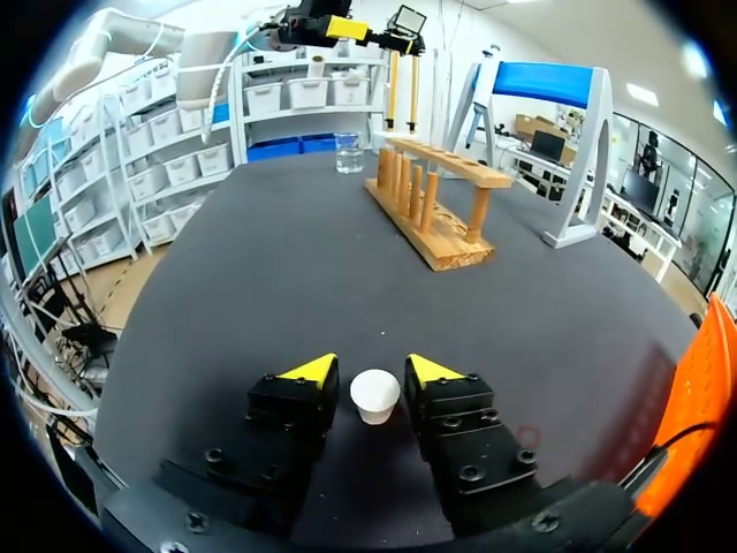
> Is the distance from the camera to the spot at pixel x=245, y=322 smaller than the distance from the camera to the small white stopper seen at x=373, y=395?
no
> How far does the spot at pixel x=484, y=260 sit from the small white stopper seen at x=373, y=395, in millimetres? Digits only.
177
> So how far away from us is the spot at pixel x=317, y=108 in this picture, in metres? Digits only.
1.486
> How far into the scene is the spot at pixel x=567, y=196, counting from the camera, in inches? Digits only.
8.8
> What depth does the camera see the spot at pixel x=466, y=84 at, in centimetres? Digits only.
35.6
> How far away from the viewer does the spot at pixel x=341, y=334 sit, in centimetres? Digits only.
15.2
